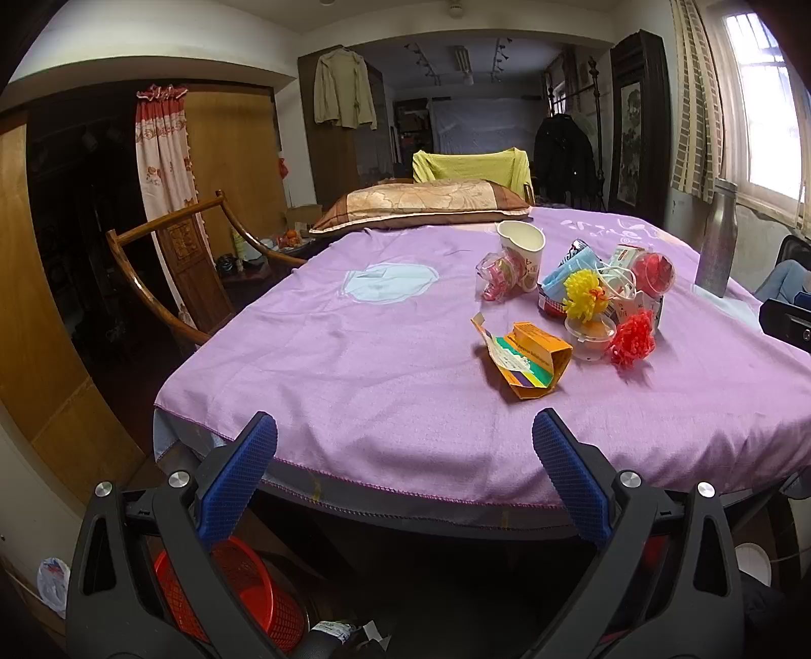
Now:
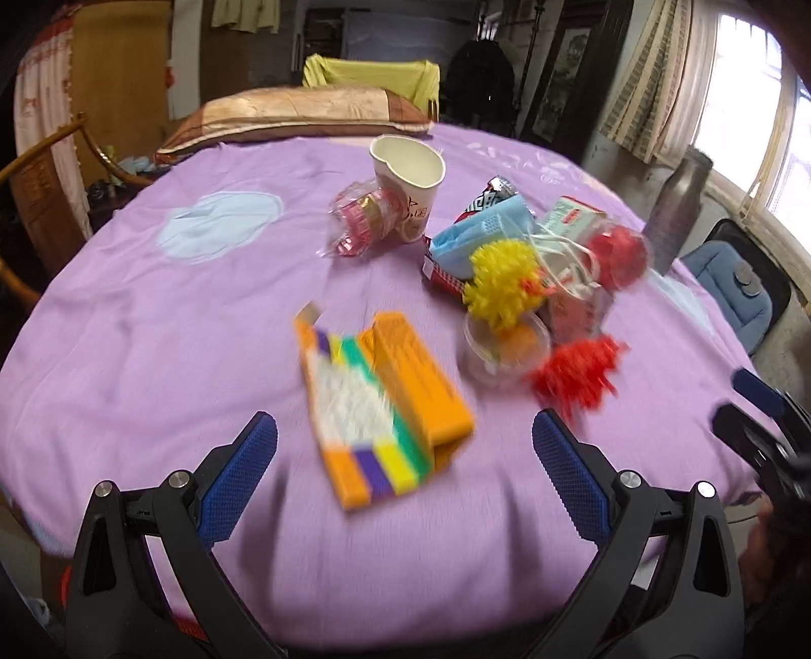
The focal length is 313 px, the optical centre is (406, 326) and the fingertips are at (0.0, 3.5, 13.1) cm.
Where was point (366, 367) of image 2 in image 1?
[512, 349]
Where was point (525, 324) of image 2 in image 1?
[600, 320]
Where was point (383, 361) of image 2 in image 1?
[522, 342]
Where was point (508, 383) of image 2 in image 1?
[595, 358]
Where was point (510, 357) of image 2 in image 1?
[592, 335]
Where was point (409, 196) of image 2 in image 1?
[525, 258]
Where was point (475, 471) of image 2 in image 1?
[577, 393]
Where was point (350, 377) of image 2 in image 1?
[504, 351]
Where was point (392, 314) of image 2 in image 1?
[524, 323]
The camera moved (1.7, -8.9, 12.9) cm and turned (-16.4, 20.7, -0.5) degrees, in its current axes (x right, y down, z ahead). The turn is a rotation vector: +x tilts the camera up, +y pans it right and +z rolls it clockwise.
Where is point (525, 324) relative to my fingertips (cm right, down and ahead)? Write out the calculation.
Same point in image 1: (600, 320)
Lens distortion: large, but it has little effect on this depth
With the camera's turn undone = (600, 320) rotated by (16.4, -20.7, 0.5) degrees = (472, 235)
Disparity in y = 235 − 324 = -89 px
Pixels from centre = 235 − 326 = -91 px
Depth = (focal length × move down − pixels from centre × move ahead) / disparity = (313 × (-8.9) − (-91) × 12.9) / (-89) = (-2785.7 − (-1173.9)) / (-89) = -1611.8 / (-89) = 18.1 cm
Right of the camera ≈ 7.3 cm
Down from the camera ≈ -0.1 cm
Offset = (right, down, depth) − fingertips = (7.3, -0.1, 18.1) − (0.0, 3.5, 13.1) = (7.3, -3.6, 5.0) cm
If I closed now, would that point be between the fingertips? no
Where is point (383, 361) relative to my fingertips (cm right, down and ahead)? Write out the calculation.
Same point in image 1: (522, 342)
Lens distortion: small
With the camera's turn undone = (522, 342) rotated by (16.4, -20.7, 0.5) degrees = (405, 252)
Disparity in y = 252 − 361 = -109 px
Pixels from centre = 252 − 326 = -74 px
Depth = (focal length × move down − pixels from centre × move ahead) / disparity = (313 × (-8.9) − (-74) × 12.9) / (-109) = (-2785.7 − (-954.6)) / (-109) = -1831.1 / (-109) = 16.8 cm
Right of the camera = (x − centre x) × depth / focal length = (383 − 406) × 16.8 / 313 = -1.2 cm
Down from the camera = (y − centre y) × depth / focal length = (361 − 326) × 16.8 / 313 = 1.9 cm
Offset = (right, down, depth) − fingertips = (-1.2, 1.9, 16.8) − (0.0, 3.5, 13.1) = (-1.2, -1.6, 3.7) cm
If I closed now, would that point be between the fingertips? no
